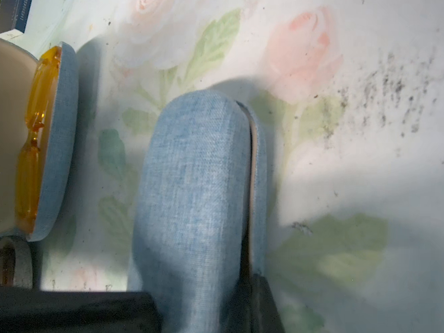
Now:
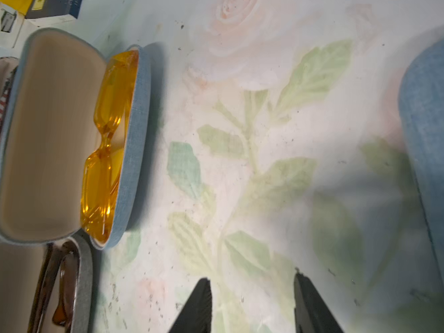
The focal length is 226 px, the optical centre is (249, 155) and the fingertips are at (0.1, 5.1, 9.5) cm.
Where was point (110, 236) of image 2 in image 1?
[36, 224]
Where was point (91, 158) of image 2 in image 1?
[21, 154]
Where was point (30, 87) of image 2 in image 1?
out of view
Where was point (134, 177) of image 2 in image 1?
[62, 166]
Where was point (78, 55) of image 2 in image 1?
[5, 56]
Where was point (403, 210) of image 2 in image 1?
[284, 150]
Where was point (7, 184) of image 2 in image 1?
out of view
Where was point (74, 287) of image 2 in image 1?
[11, 284]
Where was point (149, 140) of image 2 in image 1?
[81, 132]
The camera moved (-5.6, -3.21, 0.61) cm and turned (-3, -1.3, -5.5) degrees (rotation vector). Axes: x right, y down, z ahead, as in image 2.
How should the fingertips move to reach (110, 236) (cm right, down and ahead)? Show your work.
In image 1: (36, 224)
Lens distortion: small
With the camera's turn undone = (36, 224) rotated by (3, 1.3, 5.5) degrees = (43, 190)
Parallax in x = 43 − 110 = -67 px
Pixels from centre = 43 − 249 = -206 px
Depth = (focal length × move right − pixels from centre × move ahead) ÷ parallax = (226 × (-5.6) − (-206) × 0.61) ÷ (-67) = (-1265.6 − (-125.66)) ÷ (-67) = -1139.94 ÷ (-67) = 17.0 cm
Right of the camera ≈ -10.5 cm
Down from the camera ≈ 5.7 cm
From the fingertips = (right, down, depth) − fingertips = (-10.5, 5.7, 17.0) − (0.1, 5.1, 9.5) = (-10.6, 0.6, 7.5) cm
Between the fingers? no
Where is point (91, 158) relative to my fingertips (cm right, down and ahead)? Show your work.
In image 1: (21, 154)
Lens distortion: small
With the camera's turn undone = (21, 154) rotated by (3, 1.3, 5.5) degrees = (32, 121)
Parallax in x = 32 − 91 = -59 px
Pixels from centre = 32 − 249 = -217 px
Depth = (focal length × move right − pixels from centre × move ahead) ÷ parallax = (226 × (-5.6) − (-217) × 0.61) ÷ (-59) = (-1265.6 − (-132.37)) ÷ (-59) = -1133.23 ÷ (-59) = 19.2 cm
Right of the camera = (x − centre x) × depth ÷ focal length = (91 − 249) × 19.2 ÷ 226 = -13.4 cm
Down from the camera = (y − centre y) × depth ÷ focal length = (158 − 155) × 19.2 ÷ 226 = 0.3 cm
From the fingertips = (right, down, depth) − fingertips = (-13.4, 0.3, 19.2) − (0.1, 5.1, 9.5) = (-13.5, -4.8, 9.7) cm
Between the fingers? no
